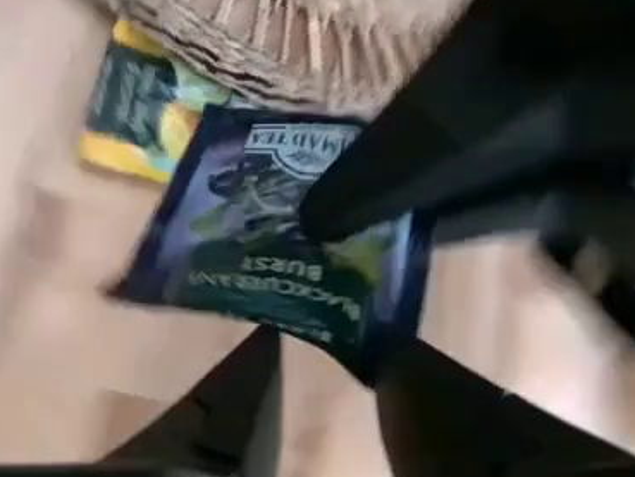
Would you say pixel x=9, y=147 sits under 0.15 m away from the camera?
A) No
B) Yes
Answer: A)
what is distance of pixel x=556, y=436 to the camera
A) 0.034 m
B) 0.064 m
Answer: B)
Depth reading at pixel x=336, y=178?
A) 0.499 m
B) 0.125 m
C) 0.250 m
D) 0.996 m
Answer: B)
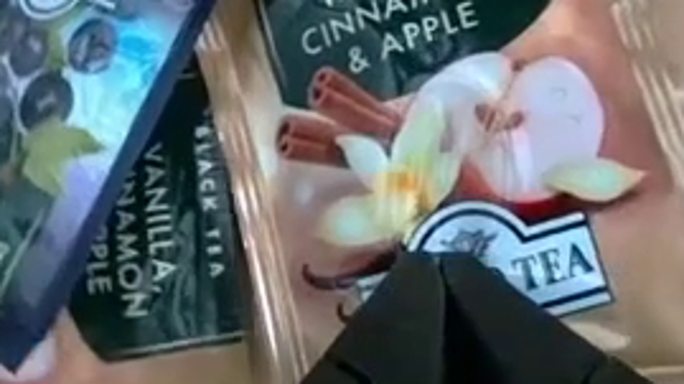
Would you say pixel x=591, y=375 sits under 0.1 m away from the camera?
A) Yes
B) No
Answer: A)
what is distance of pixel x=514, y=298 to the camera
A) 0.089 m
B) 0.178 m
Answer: A)
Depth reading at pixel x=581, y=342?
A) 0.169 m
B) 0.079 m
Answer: B)
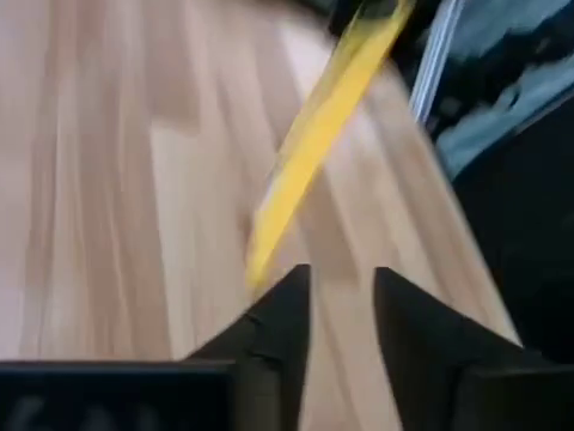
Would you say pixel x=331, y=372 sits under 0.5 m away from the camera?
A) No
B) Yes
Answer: B)
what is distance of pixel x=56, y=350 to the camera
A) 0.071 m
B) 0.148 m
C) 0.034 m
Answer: B)
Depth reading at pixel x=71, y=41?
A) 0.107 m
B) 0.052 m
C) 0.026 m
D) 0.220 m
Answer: D)
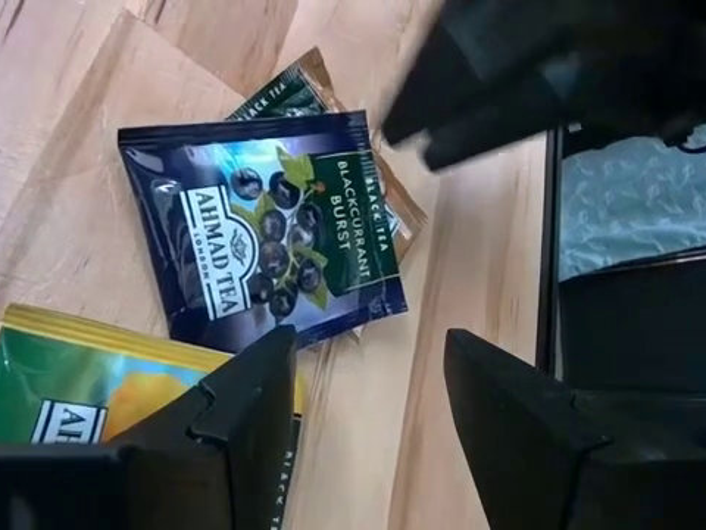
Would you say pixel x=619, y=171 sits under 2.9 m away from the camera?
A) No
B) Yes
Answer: B)
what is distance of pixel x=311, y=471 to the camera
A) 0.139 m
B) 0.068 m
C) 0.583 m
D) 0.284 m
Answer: A)
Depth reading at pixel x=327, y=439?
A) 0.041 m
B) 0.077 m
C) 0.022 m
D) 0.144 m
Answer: D)
